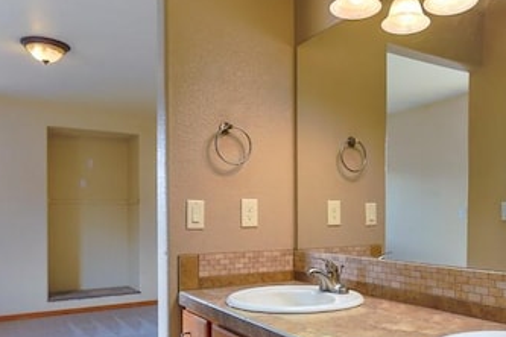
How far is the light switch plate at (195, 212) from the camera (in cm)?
180.3
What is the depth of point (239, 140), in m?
1.892
